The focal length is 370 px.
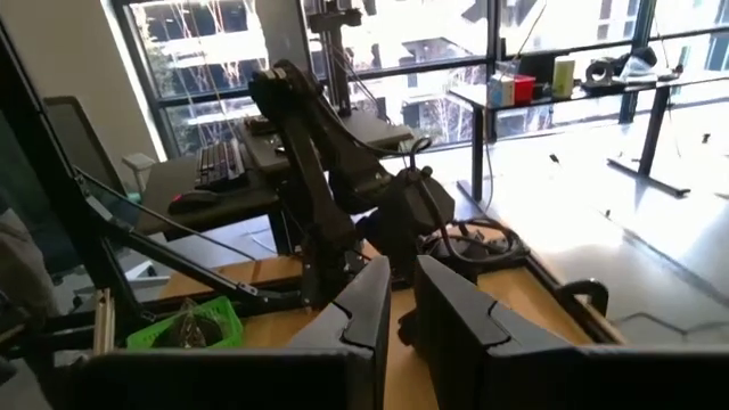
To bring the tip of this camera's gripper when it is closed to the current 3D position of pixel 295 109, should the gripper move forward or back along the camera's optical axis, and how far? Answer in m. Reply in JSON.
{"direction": "forward", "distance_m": 0.440}

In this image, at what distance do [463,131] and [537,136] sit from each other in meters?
0.82

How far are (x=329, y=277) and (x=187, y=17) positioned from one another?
339.8 centimetres

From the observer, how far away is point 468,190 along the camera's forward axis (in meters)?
3.11

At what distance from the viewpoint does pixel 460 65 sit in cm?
359.1

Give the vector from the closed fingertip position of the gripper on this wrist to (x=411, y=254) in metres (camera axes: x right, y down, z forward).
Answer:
(0.038, 0.043, 0.346)

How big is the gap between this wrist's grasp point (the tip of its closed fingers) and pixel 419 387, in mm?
463

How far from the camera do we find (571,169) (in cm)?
334.7

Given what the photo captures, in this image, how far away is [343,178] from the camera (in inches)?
19.20

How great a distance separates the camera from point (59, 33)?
8.755ft

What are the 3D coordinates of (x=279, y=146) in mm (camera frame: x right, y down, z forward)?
(-282, -179, 1127)

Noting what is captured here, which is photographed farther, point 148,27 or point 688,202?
point 148,27

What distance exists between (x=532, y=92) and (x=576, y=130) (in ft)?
6.56

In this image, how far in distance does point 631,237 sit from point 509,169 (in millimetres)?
1326

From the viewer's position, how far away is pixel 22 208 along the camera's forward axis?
1761 millimetres

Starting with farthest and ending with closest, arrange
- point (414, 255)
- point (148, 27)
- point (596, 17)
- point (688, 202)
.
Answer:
point (596, 17) → point (148, 27) → point (688, 202) → point (414, 255)

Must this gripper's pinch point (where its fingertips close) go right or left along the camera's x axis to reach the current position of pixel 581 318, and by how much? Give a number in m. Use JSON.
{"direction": "right", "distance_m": 0.317}

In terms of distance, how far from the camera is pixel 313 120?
0.53 m

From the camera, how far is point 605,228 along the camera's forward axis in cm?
242.0

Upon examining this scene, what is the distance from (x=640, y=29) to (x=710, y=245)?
2.57 meters

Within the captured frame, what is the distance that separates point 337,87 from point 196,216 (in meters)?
0.76

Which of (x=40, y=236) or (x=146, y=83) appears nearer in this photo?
(x=40, y=236)

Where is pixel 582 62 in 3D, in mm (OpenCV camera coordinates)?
(1457, -989, 2535)

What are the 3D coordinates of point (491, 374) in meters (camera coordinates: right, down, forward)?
(0.018, 0.026, 0.056)

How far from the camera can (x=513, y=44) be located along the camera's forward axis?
353.2 cm

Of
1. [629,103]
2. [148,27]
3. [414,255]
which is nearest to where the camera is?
[414,255]

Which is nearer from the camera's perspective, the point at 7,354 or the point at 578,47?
the point at 7,354
